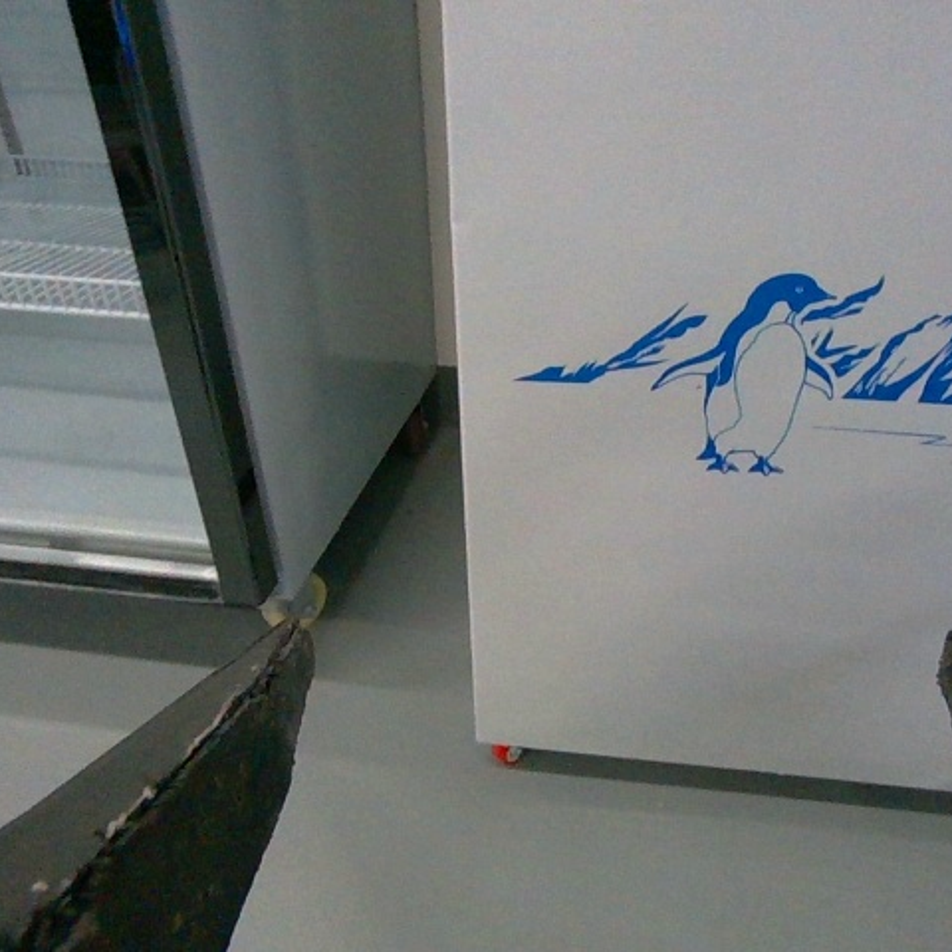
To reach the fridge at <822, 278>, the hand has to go right.
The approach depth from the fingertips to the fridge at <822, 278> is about 33.5 centimeters.
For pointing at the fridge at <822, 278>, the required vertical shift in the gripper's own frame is down.
